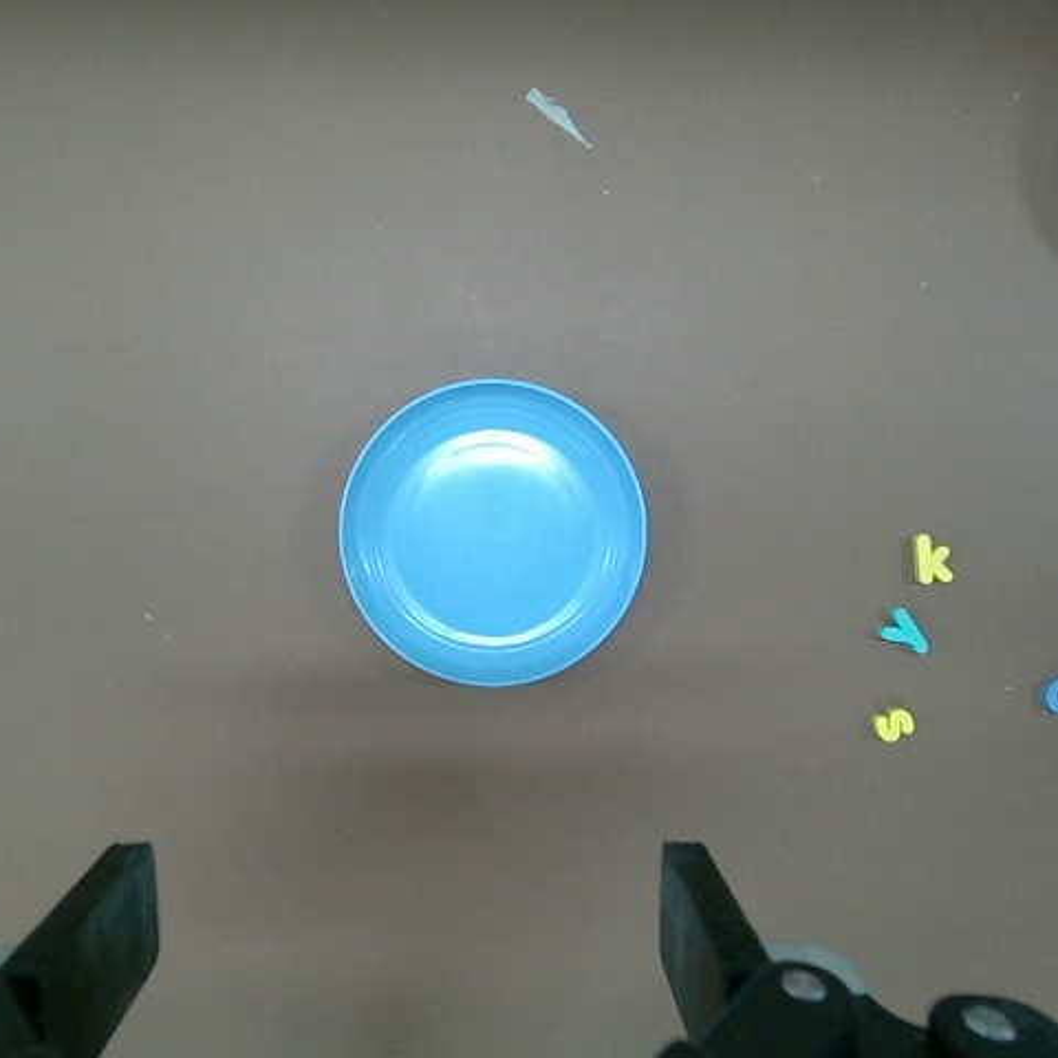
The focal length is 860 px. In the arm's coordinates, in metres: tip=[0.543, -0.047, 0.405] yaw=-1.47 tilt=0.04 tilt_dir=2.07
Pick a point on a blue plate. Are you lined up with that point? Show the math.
Blue plate: at (494, 532)
Going straight down, the gripper lands at: (473, 569)
Error right in the picture: about 0.016 m
Error up in the picture: about 0.025 m
Picture right, in the arm's axes = (cos(yaw), sin(yaw)) = (cos(-1.47), sin(-1.47)) = (0.101, -0.995)
Picture up, in the arm's axes = (-sin(yaw), cos(yaw)) = (0.995, 0.101)
Move = error right * picture right + error up * picture up = 0.016 * (0.101, -0.995) + 0.025 * (0.995, 0.101) = (0.026, -0.013) m
Goal = tip + move = (0.543, -0.047) + (0.026, -0.013) = (0.569, -0.060) m
Distance to move = sqrt(0.026^2 + (-0.013)^2) = 0.029 m
Lined up (within 0.02 m)? 0.029 >= 0.02, so no
